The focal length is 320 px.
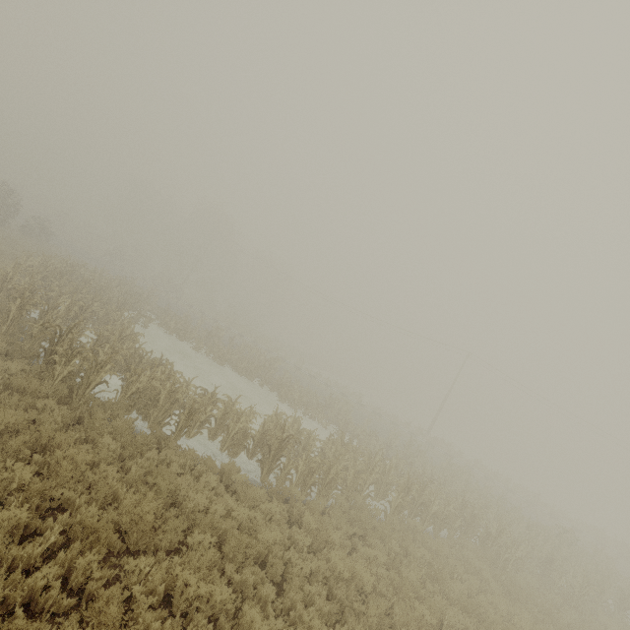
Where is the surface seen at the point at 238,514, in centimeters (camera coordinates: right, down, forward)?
(-190, 498, 786)

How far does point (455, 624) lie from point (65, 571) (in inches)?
365

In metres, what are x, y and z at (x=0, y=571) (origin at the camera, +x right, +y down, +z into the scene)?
(-4.02, 3.28, 4.03)

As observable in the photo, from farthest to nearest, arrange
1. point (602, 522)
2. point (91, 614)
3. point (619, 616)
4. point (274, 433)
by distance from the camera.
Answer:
point (602, 522) > point (619, 616) > point (274, 433) > point (91, 614)

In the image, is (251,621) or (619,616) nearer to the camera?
(251,621)

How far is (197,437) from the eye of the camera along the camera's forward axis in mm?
11594

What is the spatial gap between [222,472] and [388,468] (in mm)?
7952

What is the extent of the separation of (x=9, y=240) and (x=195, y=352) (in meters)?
16.0

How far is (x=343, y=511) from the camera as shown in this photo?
10961mm

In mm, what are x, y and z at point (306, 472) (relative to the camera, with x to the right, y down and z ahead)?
(-282, 5317, 10602)

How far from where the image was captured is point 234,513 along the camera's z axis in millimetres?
7355

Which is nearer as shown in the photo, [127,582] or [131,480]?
[127,582]

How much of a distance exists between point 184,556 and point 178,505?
173cm

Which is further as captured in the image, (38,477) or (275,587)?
(275,587)

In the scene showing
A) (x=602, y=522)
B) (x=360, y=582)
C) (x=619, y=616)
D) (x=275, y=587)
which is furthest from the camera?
(x=602, y=522)

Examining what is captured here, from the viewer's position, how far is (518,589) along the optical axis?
11.8 meters

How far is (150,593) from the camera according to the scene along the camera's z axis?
5008 millimetres

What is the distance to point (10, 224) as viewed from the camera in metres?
29.3

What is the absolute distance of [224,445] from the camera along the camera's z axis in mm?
10953

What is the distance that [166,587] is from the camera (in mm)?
5188

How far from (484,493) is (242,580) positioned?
21.2 metres

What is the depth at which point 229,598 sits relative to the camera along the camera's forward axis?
17.8ft
